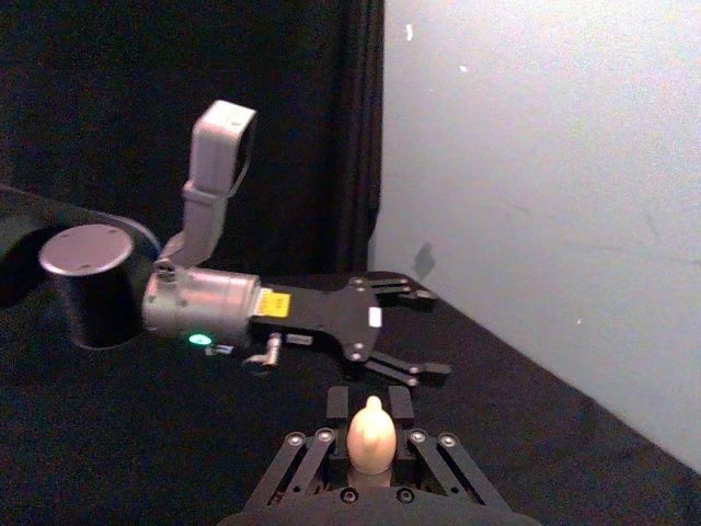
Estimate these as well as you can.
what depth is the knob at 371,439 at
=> I'd say 0.127 meters.
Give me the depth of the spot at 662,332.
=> That's 0.409 meters.
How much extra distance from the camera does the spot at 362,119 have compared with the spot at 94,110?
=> The spot at 362,119 is 0.133 meters farther back.
